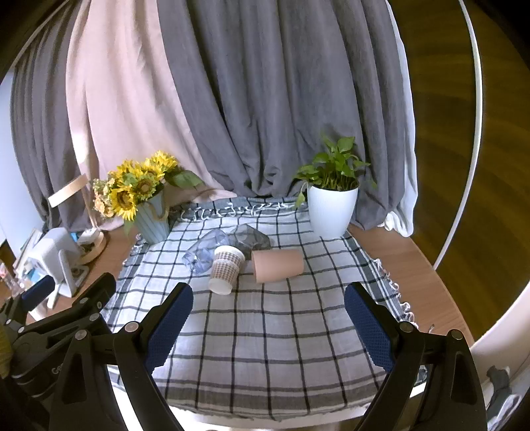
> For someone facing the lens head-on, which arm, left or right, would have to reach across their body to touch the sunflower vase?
left
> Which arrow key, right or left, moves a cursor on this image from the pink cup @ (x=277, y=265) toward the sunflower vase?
left
